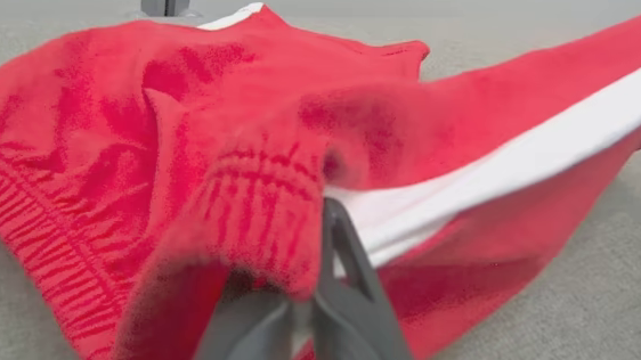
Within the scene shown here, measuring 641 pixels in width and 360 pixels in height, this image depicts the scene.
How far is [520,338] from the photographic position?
0.704 ft

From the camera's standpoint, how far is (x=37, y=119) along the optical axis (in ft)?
0.613

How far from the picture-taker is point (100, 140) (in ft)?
0.605

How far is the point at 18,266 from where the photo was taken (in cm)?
18.2

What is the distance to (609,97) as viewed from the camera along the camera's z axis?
193mm

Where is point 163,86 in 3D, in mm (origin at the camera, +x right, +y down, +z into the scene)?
(-58, -35, 206)

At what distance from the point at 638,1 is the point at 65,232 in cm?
121.5

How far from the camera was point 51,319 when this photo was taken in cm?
17.1

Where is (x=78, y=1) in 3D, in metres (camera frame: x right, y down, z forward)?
(-0.270, -0.199, 0.616)

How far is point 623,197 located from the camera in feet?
1.019

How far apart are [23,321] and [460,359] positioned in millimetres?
145

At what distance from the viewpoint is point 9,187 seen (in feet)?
0.563

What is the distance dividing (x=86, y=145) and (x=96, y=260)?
0.042m

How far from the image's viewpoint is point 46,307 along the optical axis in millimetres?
173

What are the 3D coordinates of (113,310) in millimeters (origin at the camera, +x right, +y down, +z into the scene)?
(-57, 36, 153)
